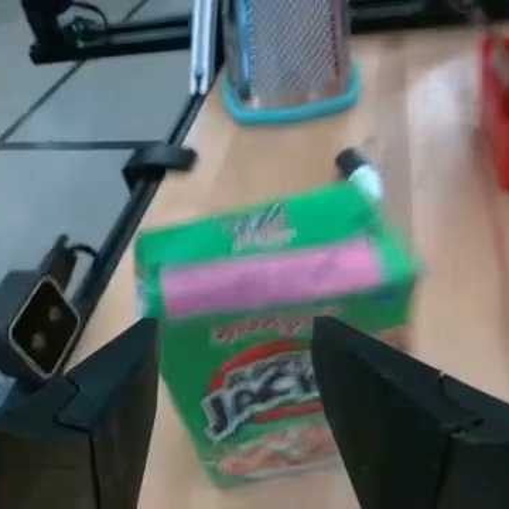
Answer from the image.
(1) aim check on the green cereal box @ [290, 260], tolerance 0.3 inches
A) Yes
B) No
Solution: B
